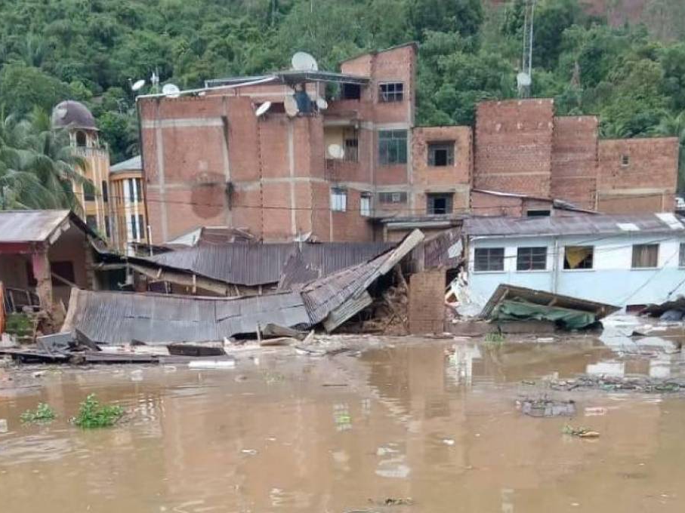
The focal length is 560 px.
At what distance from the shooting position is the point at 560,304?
59.8ft

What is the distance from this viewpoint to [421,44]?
48.1m

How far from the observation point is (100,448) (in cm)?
760

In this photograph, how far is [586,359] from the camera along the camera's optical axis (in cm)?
1445

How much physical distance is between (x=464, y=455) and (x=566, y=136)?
2738 cm

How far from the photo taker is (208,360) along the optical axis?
13391 mm

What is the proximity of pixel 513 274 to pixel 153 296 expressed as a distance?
550 inches

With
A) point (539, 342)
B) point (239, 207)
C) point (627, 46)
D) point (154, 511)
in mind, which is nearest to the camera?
point (154, 511)

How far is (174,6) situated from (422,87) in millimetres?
33687

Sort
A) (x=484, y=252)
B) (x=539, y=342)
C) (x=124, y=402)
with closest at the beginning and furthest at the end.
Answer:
(x=124, y=402) → (x=539, y=342) → (x=484, y=252)

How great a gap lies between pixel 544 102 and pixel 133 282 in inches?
874

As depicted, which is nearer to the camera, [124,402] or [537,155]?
[124,402]

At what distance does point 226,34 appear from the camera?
2162 inches

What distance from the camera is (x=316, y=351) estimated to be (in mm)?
14806

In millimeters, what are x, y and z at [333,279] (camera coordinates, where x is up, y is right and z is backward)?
(-728, -291, -17639)

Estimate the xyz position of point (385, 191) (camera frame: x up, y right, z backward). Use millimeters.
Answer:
(3429, 2277, -29747)

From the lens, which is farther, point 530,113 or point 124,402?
point 530,113

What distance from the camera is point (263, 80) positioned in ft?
88.1

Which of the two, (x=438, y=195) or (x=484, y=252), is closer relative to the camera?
(x=484, y=252)

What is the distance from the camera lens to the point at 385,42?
5194cm

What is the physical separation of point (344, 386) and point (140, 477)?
5.30 meters

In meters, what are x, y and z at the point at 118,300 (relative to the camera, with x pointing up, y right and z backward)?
(-1.26, -6.36, -15.72)

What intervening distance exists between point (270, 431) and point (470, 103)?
36.8m
